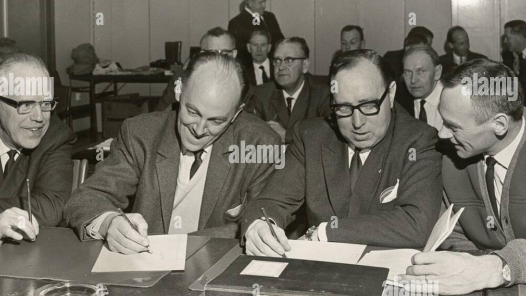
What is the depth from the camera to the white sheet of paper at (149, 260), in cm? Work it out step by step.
Edges: (98, 254), (186, 252)
Actual size parallel to the image plane ≈ 25.7 cm
Apparent size = √((186 − 98)² + (254 − 252)²) = 88 px
Focal length ≈ 630 px
Depth = focal length × actual size / apparent size = 630 × 25.7 / 88 = 184.0 cm
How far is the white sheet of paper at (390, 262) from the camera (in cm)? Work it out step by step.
Edges: (357, 262), (411, 261)
Actual size parallel to the image plane ≈ 15.0 cm
Apparent size = √((411 − 357)² + (262 − 261)²) = 54 px
Depth = focal length × actual size / apparent size = 630 × 15.0 / 54 = 175.0 cm
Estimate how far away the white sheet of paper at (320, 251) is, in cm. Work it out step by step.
Edges: (290, 248), (362, 254)
Actual size parallel to the image plane ≈ 21.5 cm
Apparent size = √((362 − 290)² + (254 − 248)²) = 72 px
Depth = focal length × actual size / apparent size = 630 × 21.5 / 72 = 188.1 cm
